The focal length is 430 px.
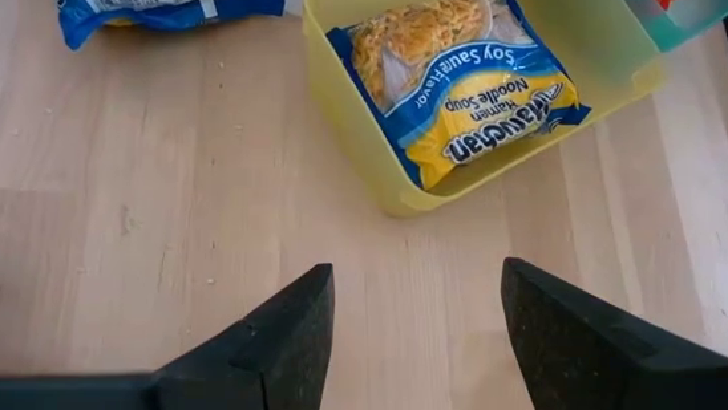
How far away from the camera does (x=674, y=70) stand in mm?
350

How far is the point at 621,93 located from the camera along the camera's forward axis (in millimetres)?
261

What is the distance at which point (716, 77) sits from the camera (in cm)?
36.0

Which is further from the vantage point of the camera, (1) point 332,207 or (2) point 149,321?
(1) point 332,207

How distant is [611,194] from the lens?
299mm

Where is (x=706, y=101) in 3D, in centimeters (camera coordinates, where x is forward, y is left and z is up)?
(34.8, -28.4, 8.6)

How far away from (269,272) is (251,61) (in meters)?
0.13

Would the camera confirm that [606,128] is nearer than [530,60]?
No

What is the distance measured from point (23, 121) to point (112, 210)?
6.5 centimetres

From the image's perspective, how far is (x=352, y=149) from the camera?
0.25 m

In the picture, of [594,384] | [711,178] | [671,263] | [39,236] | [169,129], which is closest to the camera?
[594,384]

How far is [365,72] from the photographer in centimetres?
24.4

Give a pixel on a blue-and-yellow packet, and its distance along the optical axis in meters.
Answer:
(462,88), 0.247 meters

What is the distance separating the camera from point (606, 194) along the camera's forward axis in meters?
0.30

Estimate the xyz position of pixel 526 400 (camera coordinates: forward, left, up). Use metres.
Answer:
(0.243, -0.094, -0.113)

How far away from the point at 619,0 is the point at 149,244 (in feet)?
0.99

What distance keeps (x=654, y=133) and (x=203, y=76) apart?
0.33 meters

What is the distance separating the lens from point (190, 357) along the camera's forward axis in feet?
0.21
